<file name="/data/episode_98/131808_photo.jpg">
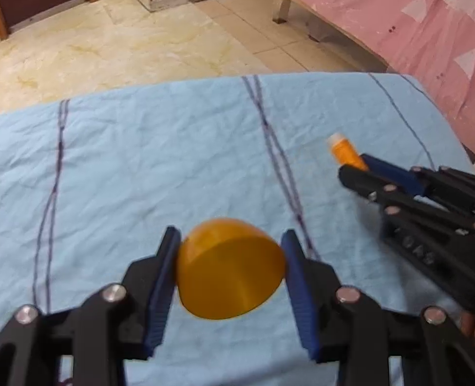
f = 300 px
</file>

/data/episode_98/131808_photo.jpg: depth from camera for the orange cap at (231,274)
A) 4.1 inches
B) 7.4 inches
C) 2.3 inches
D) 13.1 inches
A
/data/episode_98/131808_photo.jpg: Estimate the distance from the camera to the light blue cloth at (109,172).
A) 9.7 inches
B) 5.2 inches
A
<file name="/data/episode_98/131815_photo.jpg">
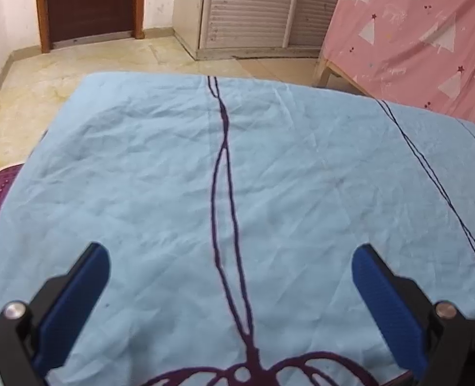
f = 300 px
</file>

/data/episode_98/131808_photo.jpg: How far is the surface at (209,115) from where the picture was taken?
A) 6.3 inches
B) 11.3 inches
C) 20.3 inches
B
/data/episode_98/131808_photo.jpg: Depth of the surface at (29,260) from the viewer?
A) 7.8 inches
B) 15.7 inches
A
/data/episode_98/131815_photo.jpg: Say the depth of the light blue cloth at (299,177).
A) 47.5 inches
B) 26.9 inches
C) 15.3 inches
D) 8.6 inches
D
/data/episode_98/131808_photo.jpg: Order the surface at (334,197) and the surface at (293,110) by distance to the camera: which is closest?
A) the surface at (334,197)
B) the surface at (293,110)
A
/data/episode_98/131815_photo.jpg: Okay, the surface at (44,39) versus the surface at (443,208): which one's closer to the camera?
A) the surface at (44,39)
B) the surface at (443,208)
B
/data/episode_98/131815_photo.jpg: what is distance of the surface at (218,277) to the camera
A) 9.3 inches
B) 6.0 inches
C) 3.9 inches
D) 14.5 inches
B
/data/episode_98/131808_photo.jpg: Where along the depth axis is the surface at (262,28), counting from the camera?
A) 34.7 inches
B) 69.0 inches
B
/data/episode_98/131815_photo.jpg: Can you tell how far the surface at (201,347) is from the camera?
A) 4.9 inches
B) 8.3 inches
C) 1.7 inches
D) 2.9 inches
A
